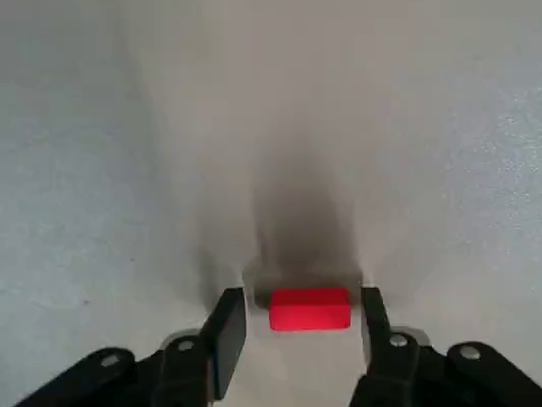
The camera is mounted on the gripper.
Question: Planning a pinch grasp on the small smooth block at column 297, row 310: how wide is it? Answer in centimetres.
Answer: 1.5

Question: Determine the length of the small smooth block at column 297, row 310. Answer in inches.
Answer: 1.2

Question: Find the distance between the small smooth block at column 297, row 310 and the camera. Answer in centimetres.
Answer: 15.0

